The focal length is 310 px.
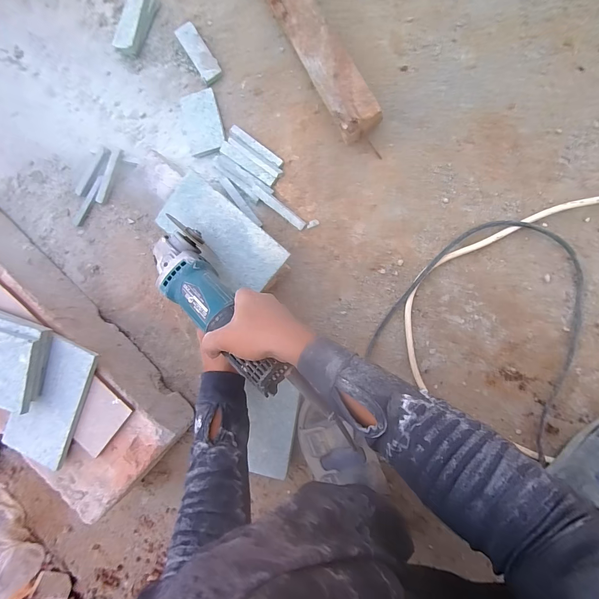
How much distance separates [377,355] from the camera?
0.474m

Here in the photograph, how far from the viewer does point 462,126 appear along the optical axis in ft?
1.455

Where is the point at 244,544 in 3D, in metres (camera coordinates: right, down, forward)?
(-0.028, 0.125, 0.156)

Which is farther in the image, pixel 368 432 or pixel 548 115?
pixel 548 115

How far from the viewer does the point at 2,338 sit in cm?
40.9

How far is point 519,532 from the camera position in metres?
0.192

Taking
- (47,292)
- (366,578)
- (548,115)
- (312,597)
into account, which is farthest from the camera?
(47,292)

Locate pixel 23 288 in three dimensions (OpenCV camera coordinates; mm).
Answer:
(-419, -17, 464)

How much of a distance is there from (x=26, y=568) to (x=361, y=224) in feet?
2.912

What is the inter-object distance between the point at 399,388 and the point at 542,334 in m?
0.321

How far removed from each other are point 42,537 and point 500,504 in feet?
2.723

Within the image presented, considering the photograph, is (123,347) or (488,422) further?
(123,347)

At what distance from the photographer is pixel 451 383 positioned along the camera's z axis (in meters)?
0.460

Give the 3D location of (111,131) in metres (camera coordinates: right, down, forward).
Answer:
(-0.331, -0.296, 0.539)

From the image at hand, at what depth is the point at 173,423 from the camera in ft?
1.506

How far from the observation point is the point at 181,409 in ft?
1.606

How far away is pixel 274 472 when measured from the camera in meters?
0.474

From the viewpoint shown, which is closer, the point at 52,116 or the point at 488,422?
the point at 488,422

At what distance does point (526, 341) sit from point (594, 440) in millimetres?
144

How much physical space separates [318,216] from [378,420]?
0.334m

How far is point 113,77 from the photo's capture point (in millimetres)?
539

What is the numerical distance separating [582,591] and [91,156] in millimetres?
734

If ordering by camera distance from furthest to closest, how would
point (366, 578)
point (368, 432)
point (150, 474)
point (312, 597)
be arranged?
point (150, 474) > point (368, 432) > point (366, 578) > point (312, 597)
